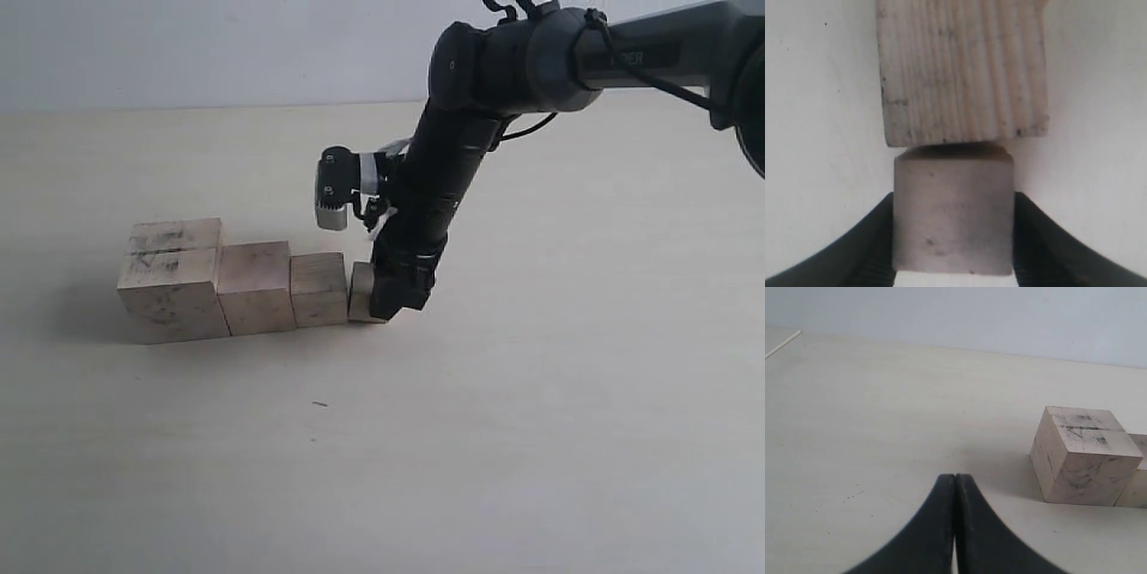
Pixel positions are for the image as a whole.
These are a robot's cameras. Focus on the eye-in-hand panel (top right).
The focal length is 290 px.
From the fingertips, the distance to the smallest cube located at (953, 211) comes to 3 centimeters.
